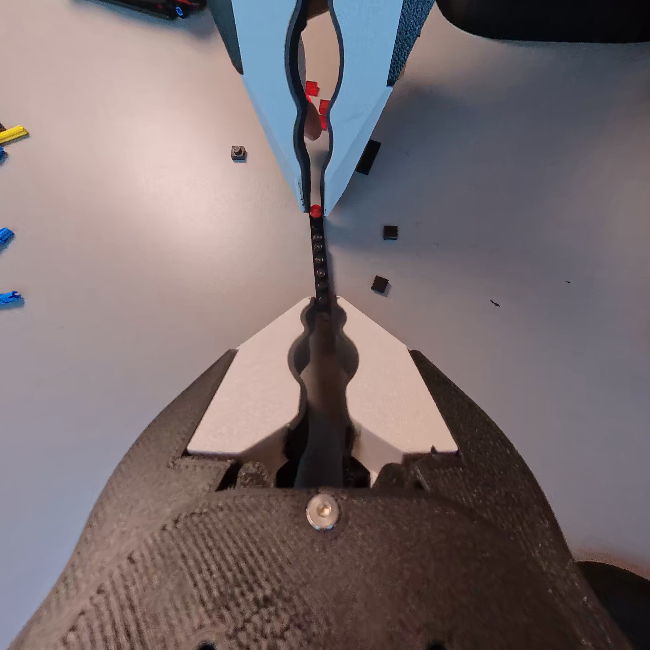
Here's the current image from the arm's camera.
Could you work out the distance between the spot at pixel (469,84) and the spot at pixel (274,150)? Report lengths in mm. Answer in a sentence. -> The 3D distance between the spot at pixel (469,84) and the spot at pixel (274,150) comes to 160 millimeters.
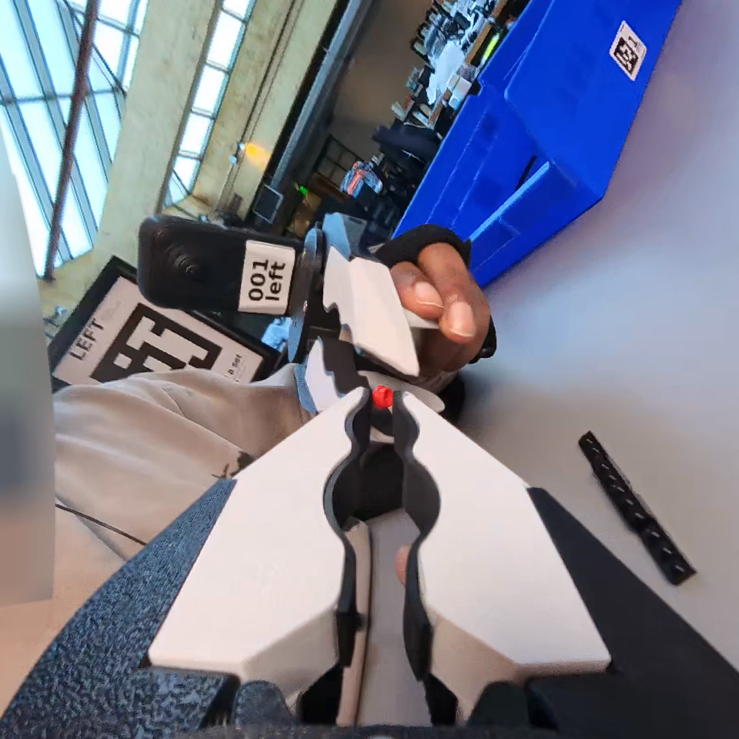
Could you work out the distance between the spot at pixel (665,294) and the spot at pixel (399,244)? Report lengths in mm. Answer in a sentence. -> The 3D distance between the spot at pixel (665,294) and the spot at pixel (399,244) comes to 134 millimeters.
